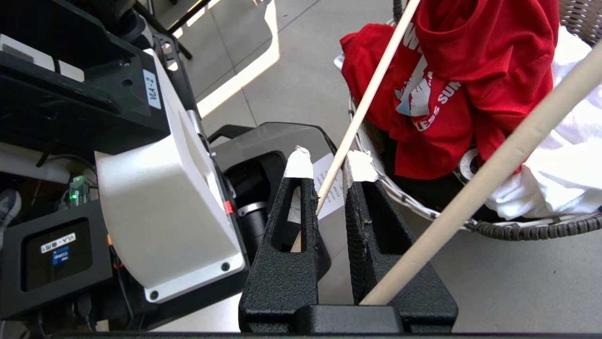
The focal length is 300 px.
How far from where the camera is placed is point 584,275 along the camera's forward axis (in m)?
0.567

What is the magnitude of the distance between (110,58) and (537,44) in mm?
387

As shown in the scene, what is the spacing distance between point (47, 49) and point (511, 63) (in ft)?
1.344

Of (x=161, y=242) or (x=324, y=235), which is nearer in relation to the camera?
(x=161, y=242)

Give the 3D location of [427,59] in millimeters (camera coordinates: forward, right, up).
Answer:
(340, 137, 124)

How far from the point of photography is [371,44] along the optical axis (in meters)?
0.471

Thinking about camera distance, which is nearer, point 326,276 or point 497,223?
point 497,223

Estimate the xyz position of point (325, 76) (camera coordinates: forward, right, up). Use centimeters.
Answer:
(94.6, 6.7, 29.1)

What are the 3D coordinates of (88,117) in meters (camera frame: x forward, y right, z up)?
(0.186, -0.132, 0.032)

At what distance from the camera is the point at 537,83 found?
31.1cm

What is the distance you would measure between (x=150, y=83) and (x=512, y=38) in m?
0.339

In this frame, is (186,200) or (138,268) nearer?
(186,200)

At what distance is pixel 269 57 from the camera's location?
1077 mm

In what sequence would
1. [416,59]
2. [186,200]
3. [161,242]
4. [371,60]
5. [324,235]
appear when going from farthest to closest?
[324,235] > [371,60] > [416,59] > [161,242] > [186,200]

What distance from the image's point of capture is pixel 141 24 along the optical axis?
0.511 meters

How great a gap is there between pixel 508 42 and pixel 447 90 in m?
0.069

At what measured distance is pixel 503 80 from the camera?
31.7 centimetres

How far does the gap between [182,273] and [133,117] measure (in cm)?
25.9

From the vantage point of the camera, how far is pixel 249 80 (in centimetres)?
109.5

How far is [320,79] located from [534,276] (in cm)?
72.4

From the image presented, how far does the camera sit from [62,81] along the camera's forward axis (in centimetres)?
16.9

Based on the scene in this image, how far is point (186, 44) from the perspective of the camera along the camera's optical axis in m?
1.327

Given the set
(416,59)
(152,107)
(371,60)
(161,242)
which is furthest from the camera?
(371,60)
